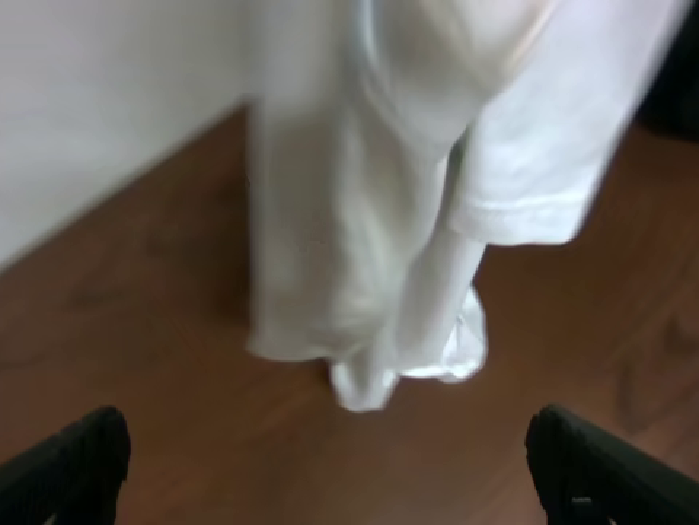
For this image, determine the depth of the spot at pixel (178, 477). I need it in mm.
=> Roughly 423 millimetres.
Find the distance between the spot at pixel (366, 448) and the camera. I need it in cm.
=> Maybe 42.9 centimetres.
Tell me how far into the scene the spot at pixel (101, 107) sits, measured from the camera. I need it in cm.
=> Around 48.2 centimetres.
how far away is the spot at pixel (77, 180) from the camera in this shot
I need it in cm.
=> Estimated at 52.0 centimetres.
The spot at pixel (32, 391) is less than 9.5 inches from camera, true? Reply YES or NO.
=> NO
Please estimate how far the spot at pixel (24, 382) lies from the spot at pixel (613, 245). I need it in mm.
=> Somewhere around 628 millimetres.
